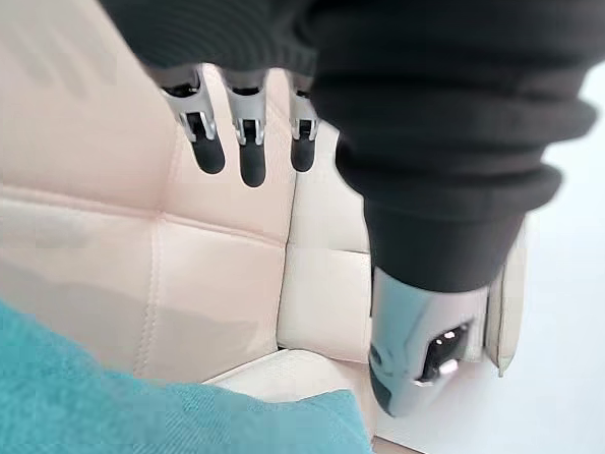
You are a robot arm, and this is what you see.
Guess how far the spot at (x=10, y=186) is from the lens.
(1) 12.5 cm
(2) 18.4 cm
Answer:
(2)
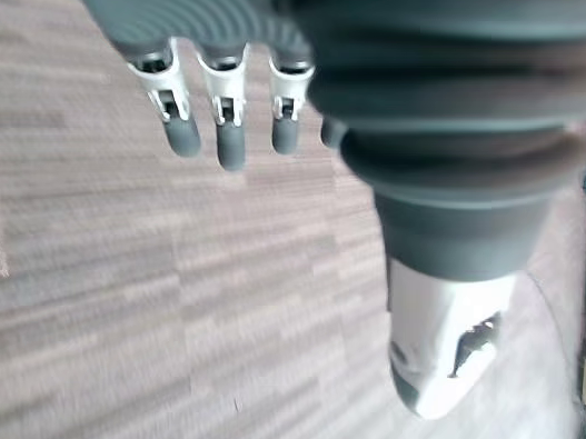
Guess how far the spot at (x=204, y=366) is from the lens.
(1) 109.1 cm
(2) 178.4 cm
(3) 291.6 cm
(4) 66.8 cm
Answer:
(4)
